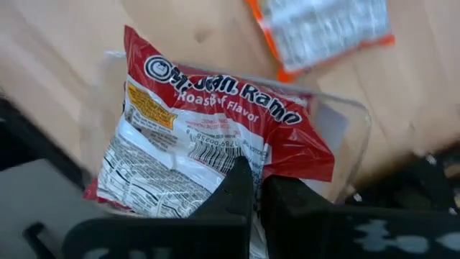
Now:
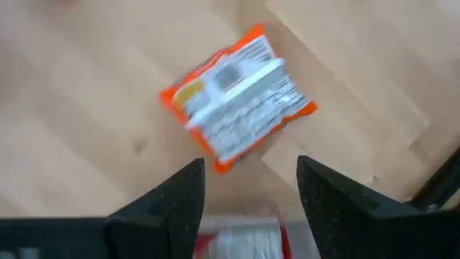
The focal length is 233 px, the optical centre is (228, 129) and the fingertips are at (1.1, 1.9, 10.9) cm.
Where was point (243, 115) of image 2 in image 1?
[323, 27]
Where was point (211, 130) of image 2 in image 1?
[286, 35]
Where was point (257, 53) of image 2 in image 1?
out of view
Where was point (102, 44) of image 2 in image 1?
out of view
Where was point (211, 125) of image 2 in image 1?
[287, 30]
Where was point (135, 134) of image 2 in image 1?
[199, 23]
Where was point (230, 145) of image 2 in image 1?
[301, 55]
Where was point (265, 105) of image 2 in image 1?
[350, 21]
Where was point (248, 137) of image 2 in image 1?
[321, 51]
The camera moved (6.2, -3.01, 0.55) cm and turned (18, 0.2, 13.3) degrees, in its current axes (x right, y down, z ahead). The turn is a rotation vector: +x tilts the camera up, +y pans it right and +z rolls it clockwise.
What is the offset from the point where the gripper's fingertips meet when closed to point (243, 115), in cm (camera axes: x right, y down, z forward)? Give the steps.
Same point in image 1: (323, 27)
Lens distortion: small
With the camera's turn undone = (323, 27) rotated by (-18, -0.2, -13.3) degrees = (298, 89)
Disparity in x = 298 − 243 = 55 px
Pixels from centre = 298 − 228 = 70 px
Depth = (focal length × move right − pixels from centre × move ahead) ÷ disparity = (233 × 6.2 − 70 × 0.55) ÷ 55 = (1444.6 − 38.5) ÷ 55 = 1406.1 ÷ 55 = 25.6 cm
Right of the camera = (x − centre x) × depth ÷ focal length = (243 − 228) × 25.6 ÷ 233 = 1.6 cm
Down from the camera = (y − centre y) × depth ÷ focal length = (115 − 129) × 25.6 ÷ 233 = -1.5 cm
Offset = (right, down, depth) − fingertips = (1.6, -1.5, 25.6) − (1.1, 1.9, 10.9) = (0.5, -3.4, 14.7) cm
Would the fingertips close on that exact spot? no
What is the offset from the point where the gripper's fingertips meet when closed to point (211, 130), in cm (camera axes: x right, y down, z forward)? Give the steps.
Same point in image 1: (286, 35)
Lens distortion: small
With the camera's turn undone = (286, 35) rotated by (-18, -0.2, -13.3) degrees = (267, 103)
Disparity in x = 267 − 211 = 56 px
Pixels from centre = 267 − 228 = 39 px
Depth = (focal length × move right − pixels from centre × move ahead) ÷ disparity = (233 × 6.2 − 39 × 0.55) ÷ 56 = (1444.6 − 21.45) ÷ 56 = 1423.15 ÷ 56 = 25.4 cm
Right of the camera = (x − centre x) × depth ÷ focal length = (211 − 228) × 25.4 ÷ 233 = -1.9 cm
Down from the camera = (y − centre y) × depth ÷ focal length = (130 − 129) × 25.4 ÷ 233 = 0.1 cm
Offset = (right, down, depth) − fingertips = (-1.9, 0.1, 25.4) − (1.1, 1.9, 10.9) = (-3.0, -1.8, 14.5) cm
Would the fingertips close on that exact spot? no
